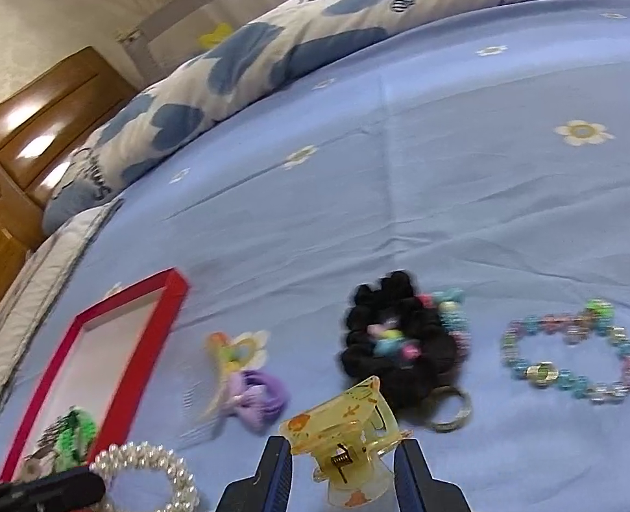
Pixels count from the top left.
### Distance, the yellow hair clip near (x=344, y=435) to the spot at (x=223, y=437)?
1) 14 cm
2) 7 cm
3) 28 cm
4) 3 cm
1

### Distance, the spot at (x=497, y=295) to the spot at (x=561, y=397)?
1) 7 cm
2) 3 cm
1

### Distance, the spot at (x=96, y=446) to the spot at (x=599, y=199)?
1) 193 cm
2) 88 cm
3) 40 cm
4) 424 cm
3

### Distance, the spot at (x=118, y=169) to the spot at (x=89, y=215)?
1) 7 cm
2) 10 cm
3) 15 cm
3

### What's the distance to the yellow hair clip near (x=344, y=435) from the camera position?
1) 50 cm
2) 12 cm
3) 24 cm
2

